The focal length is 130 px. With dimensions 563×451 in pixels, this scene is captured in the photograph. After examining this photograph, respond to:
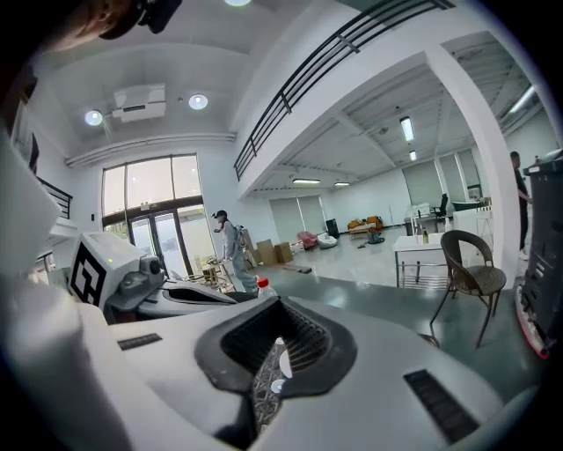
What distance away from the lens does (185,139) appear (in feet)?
10.810

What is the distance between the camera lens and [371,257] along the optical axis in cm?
291.1

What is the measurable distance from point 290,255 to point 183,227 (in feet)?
12.252

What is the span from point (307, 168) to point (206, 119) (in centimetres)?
400.9

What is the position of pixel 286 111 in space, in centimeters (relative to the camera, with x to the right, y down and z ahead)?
(9.5, -221.1, 198.8)

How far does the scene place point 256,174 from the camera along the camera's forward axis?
119.85 inches

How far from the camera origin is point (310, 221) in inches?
244.27

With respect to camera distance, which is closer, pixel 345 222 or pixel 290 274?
pixel 290 274

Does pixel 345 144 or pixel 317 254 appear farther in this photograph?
pixel 317 254

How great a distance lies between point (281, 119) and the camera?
2.129m

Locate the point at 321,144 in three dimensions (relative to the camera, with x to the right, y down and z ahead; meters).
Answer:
(0.876, -1.864, 2.544)

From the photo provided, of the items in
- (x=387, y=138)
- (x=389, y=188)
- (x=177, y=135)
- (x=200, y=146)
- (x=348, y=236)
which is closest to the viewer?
(x=387, y=138)

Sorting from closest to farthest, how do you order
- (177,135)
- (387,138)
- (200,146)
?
1. (387,138)
2. (177,135)
3. (200,146)

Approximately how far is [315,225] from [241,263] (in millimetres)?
4889

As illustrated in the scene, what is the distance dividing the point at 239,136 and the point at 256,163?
201.5 cm

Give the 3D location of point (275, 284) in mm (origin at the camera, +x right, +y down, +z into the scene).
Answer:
(-106, 1036, 2477)

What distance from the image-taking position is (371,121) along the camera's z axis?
1.801 meters

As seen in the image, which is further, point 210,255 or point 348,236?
point 348,236

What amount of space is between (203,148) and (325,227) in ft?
20.464

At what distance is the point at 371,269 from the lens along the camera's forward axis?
238.2 centimetres

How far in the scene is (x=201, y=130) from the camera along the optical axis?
3.469 meters

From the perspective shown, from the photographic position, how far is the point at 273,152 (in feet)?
7.696

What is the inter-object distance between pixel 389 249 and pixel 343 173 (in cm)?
328.9
